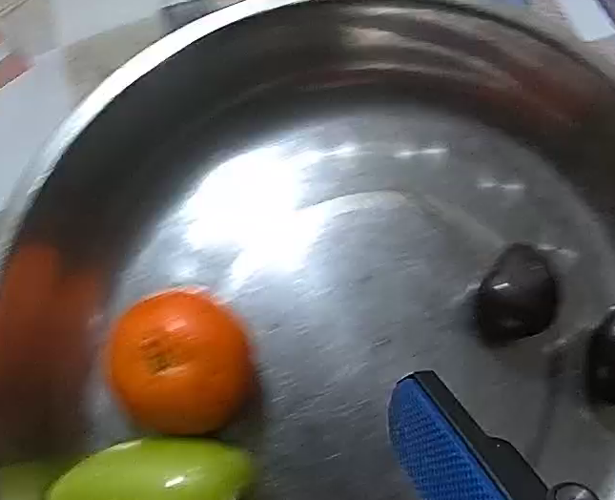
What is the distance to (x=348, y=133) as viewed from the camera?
7.69 inches

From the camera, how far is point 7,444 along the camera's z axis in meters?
0.141

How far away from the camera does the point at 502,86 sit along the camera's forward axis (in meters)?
0.187

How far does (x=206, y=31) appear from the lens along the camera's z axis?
170 mm

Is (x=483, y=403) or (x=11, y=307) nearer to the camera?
(x=11, y=307)

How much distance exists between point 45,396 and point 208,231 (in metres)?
0.073

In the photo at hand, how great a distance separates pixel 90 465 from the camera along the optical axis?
14.2 cm

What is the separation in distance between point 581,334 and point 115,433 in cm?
15.1

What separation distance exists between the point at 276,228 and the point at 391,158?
4.5 centimetres

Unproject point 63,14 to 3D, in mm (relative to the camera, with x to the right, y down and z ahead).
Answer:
(-96, -97, 211)

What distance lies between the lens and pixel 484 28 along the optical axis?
17.7cm

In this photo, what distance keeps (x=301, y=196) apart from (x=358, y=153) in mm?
24

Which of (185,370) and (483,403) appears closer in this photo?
(185,370)

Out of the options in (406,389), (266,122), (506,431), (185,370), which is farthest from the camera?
(266,122)

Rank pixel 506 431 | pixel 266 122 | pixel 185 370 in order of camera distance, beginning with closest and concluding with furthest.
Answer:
pixel 185 370, pixel 506 431, pixel 266 122

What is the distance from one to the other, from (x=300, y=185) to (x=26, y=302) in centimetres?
9.4

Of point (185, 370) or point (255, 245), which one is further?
point (255, 245)

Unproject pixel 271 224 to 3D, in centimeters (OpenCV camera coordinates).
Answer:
(-1.2, -0.8, 18.7)

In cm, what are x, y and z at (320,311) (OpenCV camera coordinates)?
(0.4, 1.9, 18.0)

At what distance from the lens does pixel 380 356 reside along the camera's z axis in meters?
0.176

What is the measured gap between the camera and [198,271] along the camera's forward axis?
0.183 meters

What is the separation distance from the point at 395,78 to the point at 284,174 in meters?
0.051

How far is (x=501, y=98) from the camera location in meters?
0.189
